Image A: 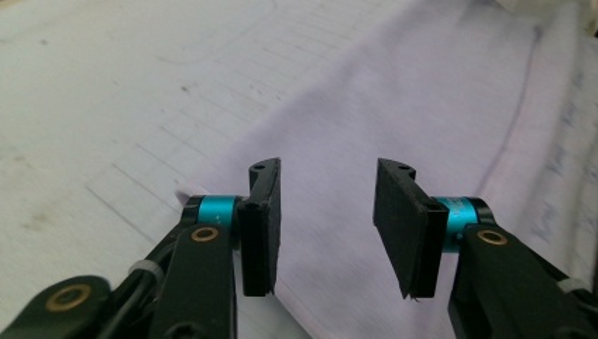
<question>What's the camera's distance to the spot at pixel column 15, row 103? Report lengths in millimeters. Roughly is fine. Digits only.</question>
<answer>224</answer>
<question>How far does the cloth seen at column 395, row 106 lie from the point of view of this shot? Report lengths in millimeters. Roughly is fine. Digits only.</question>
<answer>233</answer>
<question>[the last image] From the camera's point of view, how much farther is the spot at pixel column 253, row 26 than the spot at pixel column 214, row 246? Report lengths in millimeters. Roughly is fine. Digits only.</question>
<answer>240</answer>
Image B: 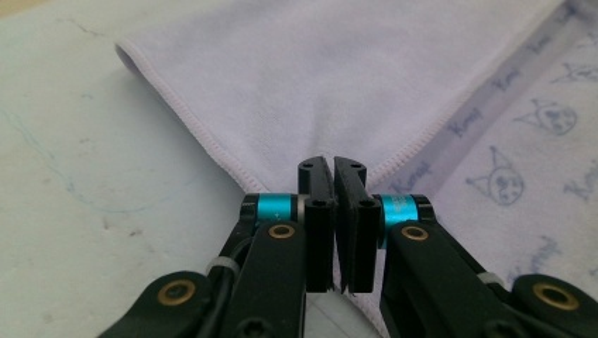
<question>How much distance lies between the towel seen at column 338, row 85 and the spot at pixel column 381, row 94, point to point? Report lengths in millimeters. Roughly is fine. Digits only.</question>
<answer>26</answer>
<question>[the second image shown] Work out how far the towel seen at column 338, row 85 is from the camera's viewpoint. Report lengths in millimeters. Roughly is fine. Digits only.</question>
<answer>184</answer>
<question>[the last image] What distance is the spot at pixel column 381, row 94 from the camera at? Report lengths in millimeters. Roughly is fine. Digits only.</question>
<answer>183</answer>
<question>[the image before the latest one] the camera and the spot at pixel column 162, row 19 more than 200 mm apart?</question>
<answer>yep</answer>
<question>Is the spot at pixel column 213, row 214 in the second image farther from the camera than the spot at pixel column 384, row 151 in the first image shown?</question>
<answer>nope</answer>
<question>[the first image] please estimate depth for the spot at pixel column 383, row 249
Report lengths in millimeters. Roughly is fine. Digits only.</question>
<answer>161</answer>
